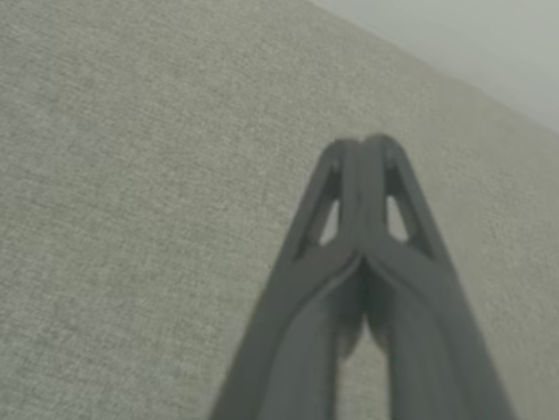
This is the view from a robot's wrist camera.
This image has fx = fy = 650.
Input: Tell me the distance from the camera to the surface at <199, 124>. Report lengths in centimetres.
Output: 29.1 cm
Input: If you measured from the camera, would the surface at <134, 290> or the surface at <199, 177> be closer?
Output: The surface at <134, 290>
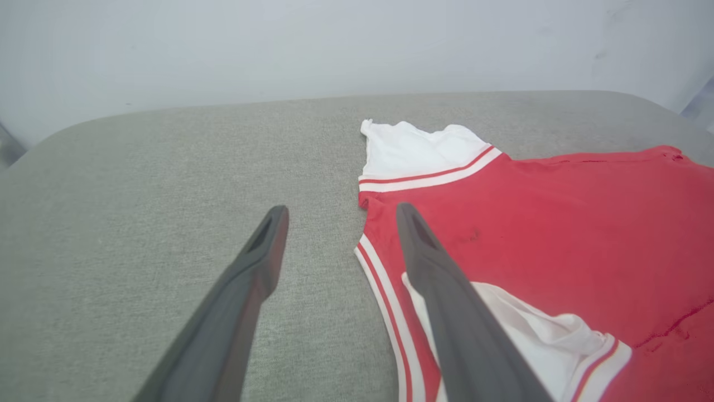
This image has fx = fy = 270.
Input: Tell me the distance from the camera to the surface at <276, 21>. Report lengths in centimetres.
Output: 50.3 cm
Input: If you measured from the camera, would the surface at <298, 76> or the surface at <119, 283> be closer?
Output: The surface at <119, 283>
